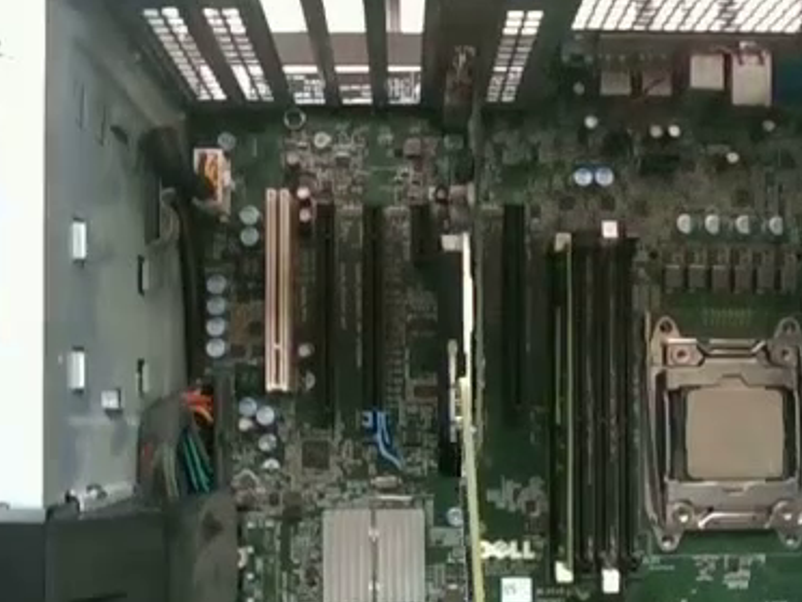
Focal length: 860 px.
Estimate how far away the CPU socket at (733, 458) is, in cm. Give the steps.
Real size ≈ 8.3 cm
Edges: (733, 339), (733, 529)
Apparent size = 529 − 339 = 190 px
Depth = focal length × real size / apparent size = 860 × 8.3 / 190 = 37.6 cm
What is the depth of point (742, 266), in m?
0.375
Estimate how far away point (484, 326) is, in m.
0.377
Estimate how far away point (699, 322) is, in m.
0.380
